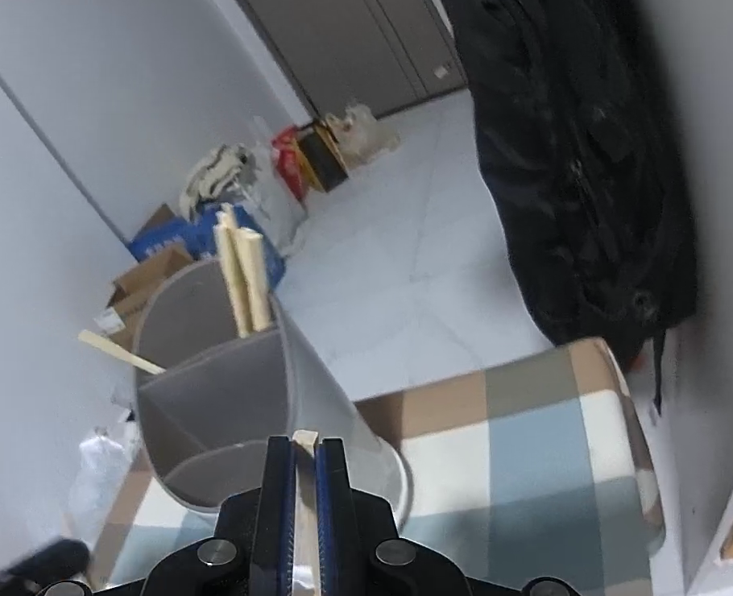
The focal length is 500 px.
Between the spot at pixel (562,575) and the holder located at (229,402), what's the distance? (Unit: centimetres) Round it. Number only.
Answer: 20
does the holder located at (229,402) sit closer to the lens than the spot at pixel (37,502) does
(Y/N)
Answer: Y.
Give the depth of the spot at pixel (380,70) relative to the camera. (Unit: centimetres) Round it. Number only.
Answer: 219
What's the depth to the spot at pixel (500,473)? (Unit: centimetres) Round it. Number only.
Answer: 28
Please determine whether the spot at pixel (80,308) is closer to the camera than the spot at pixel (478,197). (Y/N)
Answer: Y.
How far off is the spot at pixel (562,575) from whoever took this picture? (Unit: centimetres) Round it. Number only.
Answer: 21
